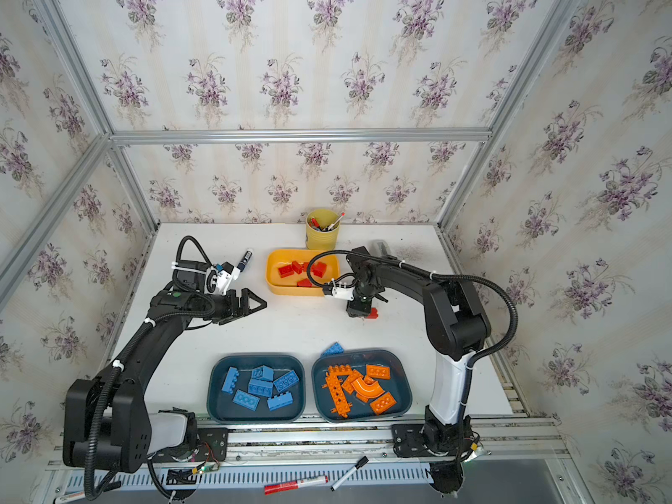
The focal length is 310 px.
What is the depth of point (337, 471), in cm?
70.9
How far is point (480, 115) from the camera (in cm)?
96.6
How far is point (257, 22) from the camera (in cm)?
78.5
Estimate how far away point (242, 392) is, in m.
0.815
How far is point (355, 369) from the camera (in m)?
0.854
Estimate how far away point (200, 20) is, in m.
0.775
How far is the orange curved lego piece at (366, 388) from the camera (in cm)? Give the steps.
Actual size ≈ 7.9 cm
Edges: (351, 383), (380, 393)
Size in the image = √((380 − 351)² + (393 − 383)²) = 31 px
Depth = focal length × actual size / size in the image = 310 × 7.9 / 31 = 79.0 cm
